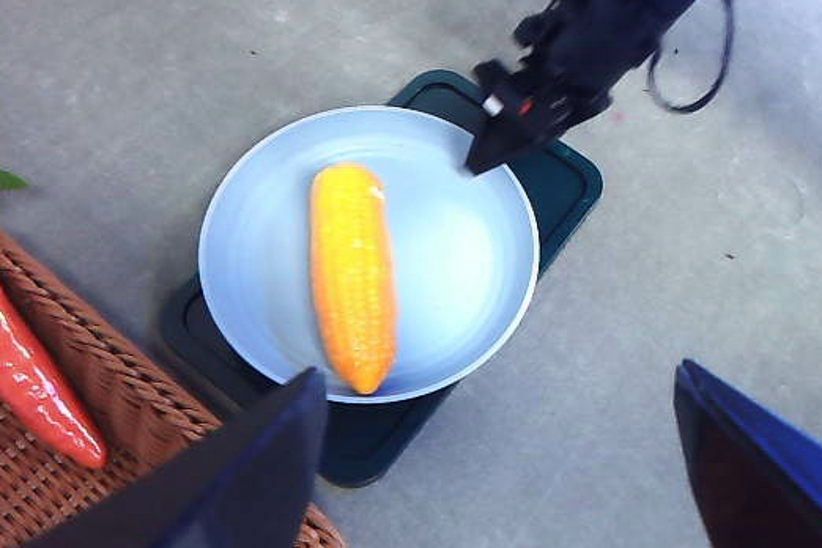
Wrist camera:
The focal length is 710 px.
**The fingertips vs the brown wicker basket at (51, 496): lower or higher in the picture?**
higher

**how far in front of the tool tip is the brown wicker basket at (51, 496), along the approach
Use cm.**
~18.3 cm

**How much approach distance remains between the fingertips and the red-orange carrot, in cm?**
~19.9 cm

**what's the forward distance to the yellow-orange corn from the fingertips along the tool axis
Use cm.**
~27.0 cm

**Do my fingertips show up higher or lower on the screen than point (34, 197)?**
lower

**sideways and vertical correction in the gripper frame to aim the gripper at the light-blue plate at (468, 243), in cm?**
2.4 cm to the left, 11.4 cm down

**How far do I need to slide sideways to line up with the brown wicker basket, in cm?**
22.9 cm to the left

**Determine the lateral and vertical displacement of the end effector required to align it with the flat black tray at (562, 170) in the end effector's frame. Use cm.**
4.2 cm to the right, 8.2 cm down

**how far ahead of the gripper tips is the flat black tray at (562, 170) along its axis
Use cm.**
~38.9 cm

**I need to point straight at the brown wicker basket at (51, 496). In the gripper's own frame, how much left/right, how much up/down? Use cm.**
22.9 cm to the left, 19.0 cm down

